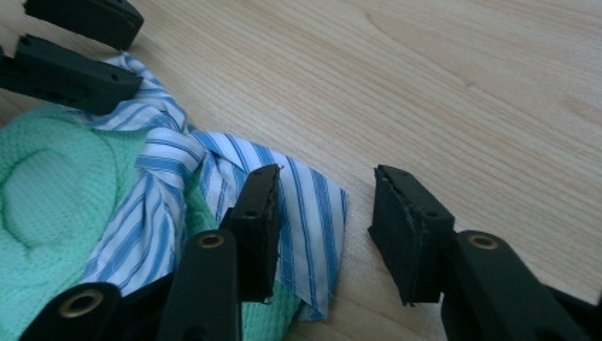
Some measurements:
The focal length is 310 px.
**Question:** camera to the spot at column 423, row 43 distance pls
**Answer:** 13.8 cm

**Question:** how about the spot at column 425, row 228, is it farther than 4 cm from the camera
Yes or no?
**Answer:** yes

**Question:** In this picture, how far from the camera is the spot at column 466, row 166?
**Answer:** 11.6 cm

